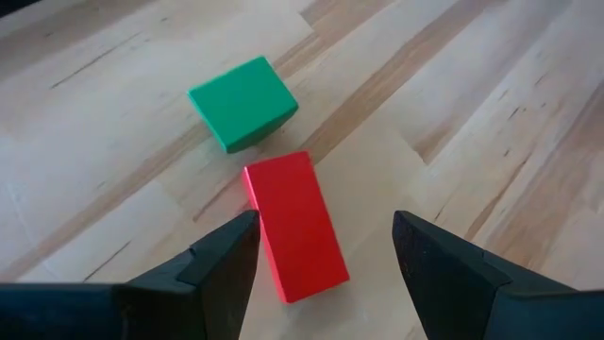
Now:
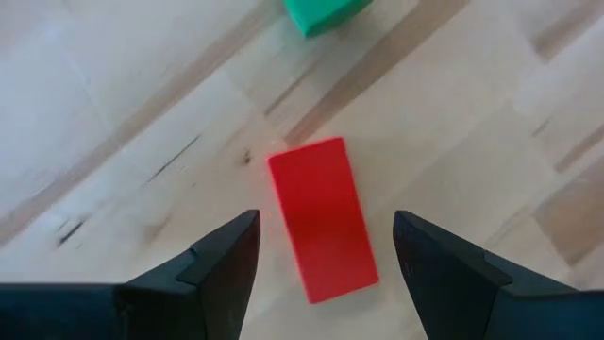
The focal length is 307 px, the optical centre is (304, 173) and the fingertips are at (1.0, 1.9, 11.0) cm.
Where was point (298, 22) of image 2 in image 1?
[221, 140]
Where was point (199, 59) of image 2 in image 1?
[134, 174]
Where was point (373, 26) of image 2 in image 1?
[288, 141]
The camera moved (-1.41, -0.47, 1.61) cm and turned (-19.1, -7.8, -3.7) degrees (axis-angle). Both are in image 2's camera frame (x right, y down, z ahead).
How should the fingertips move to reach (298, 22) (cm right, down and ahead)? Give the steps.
Same point in image 1: (221, 140)
Lens distortion: small
Without the rotation = (221, 140) rotated by (19.1, 7.8, 3.7) degrees = (265, 26)
Parallax in x = 265 − 298 = -33 px
Pixels from centre = 265 − 304 = -39 px
Depth = (focal length × move right − pixels from centre × move ahead) ÷ parallax = (307 × (-1.41) − (-39) × 1.61) ÷ (-33) = (-432.87 − (-62.79)) ÷ (-33) = -370.08 ÷ (-33) = 11.2 cm
Right of the camera = (x − centre x) × depth ÷ focal length = (298 − 304) × 11.2 ÷ 307 = -0.2 cm
Down from the camera = (y − centre y) × depth ÷ focal length = (22 − 173) × 11.2 ÷ 307 = -5.5 cm
From the fingertips = (right, down, depth) − fingertips = (-0.2, -5.5, 11.2) − (1.0, 1.9, 11.0) = (-1.2, -7.4, 0.2) cm
Between the fingers? no
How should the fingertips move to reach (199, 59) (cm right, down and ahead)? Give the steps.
Same point in image 1: (134, 174)
Lens distortion: small, but the point shifts too little to triangulate reliably
Estimated depth ≈ 11.8 cm
Right of the camera = (x − centre x) × depth ÷ focal length = (199 − 304) × 11.8 ÷ 307 = -4.0 cm
Down from the camera = (y − centre y) × depth ÷ focal length = (59 − 173) × 11.8 ÷ 307 = -4.4 cm
From the fingertips = (right, down, depth) − fingertips = (-4.0, -4.4, 11.8) − (1.0, 1.9, 11.0) = (-5.0, -6.3, 0.8) cm
Between the fingers? no
